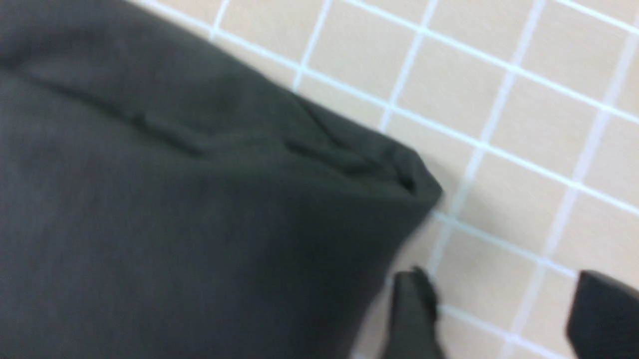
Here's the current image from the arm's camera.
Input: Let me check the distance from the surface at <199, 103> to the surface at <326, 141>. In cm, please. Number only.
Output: 6.3
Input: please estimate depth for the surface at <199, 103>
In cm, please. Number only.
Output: 21.7
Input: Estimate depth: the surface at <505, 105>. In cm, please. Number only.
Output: 21.6
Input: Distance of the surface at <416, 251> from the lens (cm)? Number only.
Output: 21.8
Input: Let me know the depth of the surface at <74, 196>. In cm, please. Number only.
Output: 21.3
